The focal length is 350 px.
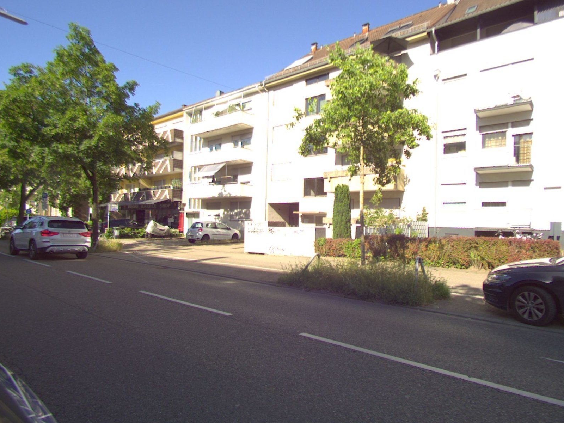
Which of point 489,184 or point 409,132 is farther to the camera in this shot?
point 489,184

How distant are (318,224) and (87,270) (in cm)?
1485

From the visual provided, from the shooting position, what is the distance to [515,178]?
1605 cm

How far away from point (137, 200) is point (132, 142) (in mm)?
17387

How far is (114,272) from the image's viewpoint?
11.3 meters

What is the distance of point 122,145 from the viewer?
1898cm

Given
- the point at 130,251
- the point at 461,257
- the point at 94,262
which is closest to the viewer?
the point at 461,257

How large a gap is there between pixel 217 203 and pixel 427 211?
17.9 metres

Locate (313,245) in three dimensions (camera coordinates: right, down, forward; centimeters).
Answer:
(133, 138, 1462)

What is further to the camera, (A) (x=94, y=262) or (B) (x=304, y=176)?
(B) (x=304, y=176)

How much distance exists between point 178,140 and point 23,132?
15.7m

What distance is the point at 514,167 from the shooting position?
16.1 meters

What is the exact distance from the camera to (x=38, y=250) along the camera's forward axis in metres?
13.0

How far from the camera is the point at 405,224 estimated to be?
16505mm

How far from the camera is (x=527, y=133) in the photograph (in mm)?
15932

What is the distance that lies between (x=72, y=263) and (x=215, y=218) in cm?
1754

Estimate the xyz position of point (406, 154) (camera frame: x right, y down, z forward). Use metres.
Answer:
(3.35, -1.50, 9.34)

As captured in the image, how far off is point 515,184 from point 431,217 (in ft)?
13.6

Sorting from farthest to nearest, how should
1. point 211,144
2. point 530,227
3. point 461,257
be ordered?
point 211,144, point 530,227, point 461,257

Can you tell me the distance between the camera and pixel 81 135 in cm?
1800

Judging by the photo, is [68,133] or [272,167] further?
[272,167]

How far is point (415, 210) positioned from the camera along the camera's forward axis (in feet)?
62.9

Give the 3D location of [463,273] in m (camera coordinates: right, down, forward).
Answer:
(5.56, 1.85, 10.58)
